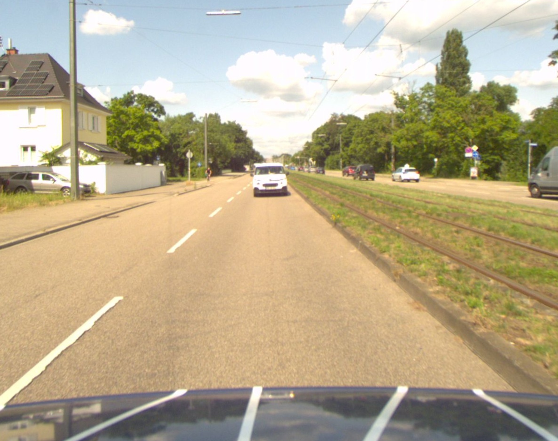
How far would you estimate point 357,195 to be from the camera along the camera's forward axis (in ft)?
66.9

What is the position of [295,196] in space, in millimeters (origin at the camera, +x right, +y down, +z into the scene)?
(768, -1298, 22024)

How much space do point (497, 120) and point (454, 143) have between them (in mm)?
8538

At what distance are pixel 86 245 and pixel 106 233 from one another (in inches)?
66.3

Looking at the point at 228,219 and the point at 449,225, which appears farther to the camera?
the point at 228,219

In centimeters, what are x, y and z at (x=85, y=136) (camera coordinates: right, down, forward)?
(-1642, -717, 3489)

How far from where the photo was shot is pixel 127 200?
23.0 meters

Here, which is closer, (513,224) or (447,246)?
(447,246)

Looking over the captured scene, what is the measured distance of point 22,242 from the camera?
1009cm

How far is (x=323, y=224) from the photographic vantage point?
11897 mm

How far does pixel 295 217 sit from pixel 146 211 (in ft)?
23.9

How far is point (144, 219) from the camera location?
1478 centimetres

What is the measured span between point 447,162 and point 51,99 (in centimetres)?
4418

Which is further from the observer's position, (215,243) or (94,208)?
(94,208)

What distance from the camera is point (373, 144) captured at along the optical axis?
7616 centimetres

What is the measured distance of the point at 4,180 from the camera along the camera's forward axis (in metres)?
25.0

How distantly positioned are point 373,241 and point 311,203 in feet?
28.7

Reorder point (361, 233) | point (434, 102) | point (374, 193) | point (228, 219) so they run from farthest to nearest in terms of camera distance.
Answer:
point (434, 102) → point (374, 193) → point (228, 219) → point (361, 233)

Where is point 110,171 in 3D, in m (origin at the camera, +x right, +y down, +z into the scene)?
(-10.78, -3.15, 26.72)

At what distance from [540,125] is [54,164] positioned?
42.2 metres

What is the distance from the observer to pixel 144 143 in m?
53.4

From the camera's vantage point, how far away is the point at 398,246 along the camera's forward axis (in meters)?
7.63

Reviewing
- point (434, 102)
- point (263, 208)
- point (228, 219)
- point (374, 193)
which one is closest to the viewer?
point (228, 219)
